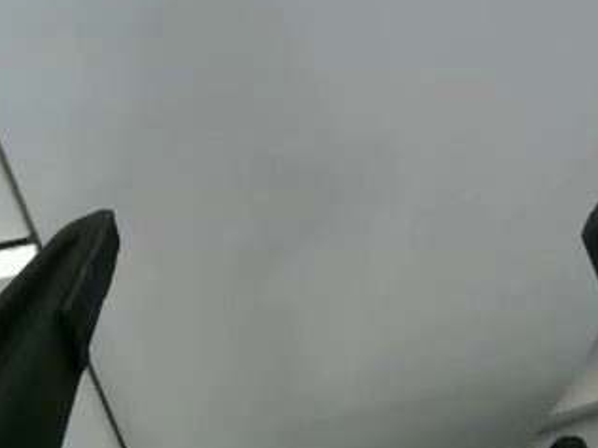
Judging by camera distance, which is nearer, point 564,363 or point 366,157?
point 366,157

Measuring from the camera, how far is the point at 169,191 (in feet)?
0.839

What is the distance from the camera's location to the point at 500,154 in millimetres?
293

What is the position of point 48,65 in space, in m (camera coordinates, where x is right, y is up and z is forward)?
(-0.080, 0.051, 0.208)

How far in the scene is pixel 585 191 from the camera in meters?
0.330

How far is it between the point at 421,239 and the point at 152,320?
141 millimetres

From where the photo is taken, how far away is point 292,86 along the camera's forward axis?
0.238 m

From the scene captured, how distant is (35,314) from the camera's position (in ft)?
0.329

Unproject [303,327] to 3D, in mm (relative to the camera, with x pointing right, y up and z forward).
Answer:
(3, -58, 344)

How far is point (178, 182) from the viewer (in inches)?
10.00

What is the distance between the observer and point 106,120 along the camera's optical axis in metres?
0.227

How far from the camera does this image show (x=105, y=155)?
23.7cm

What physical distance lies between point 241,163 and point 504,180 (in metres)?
0.134

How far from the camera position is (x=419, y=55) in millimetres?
245

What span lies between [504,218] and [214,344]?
0.548 ft

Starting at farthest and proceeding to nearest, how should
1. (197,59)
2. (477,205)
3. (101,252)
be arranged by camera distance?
(477,205) → (197,59) → (101,252)

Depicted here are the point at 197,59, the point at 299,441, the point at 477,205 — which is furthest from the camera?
the point at 299,441

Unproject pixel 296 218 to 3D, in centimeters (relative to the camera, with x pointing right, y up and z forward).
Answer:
(-0.1, 0.2, 28.5)

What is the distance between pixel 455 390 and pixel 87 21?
0.359m

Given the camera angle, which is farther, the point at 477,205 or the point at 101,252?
the point at 477,205

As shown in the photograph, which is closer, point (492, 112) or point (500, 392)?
point (492, 112)

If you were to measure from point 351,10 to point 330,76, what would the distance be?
2.6cm

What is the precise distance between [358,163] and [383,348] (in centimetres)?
15.0
